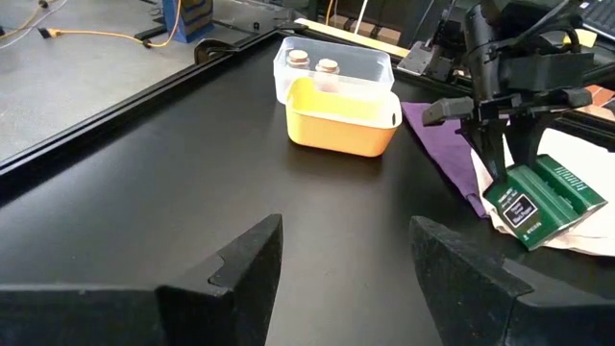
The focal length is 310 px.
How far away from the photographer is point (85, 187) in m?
0.34

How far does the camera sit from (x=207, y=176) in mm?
373

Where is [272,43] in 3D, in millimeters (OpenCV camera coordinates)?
(-83, -290, 678)

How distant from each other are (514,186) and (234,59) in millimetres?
503

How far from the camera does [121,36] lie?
8.684ft

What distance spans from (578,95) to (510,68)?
0.276 feet

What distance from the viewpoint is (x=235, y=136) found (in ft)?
1.42

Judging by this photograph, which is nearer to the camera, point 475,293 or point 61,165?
point 475,293

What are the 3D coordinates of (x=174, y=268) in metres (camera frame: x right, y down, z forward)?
(-0.125, 0.085, 0.286)

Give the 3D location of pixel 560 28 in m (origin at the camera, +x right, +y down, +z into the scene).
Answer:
(0.235, -0.139, 0.289)

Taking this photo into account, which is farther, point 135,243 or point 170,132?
point 170,132

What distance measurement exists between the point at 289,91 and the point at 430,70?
0.35 meters

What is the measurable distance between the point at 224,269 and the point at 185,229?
27.5 centimetres

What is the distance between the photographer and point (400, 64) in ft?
2.12

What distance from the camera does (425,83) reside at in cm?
61.9

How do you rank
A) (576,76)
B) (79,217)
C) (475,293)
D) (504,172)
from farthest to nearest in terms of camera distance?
1. (504,172)
2. (79,217)
3. (576,76)
4. (475,293)

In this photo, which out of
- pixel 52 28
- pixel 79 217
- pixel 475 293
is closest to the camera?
pixel 475 293

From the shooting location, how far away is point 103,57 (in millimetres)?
2350

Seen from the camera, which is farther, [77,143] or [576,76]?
[77,143]

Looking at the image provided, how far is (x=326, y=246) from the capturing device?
1.063ft

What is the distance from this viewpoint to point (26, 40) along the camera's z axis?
7.839ft

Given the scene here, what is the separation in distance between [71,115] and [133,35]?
1262mm

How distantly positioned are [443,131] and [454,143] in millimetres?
30
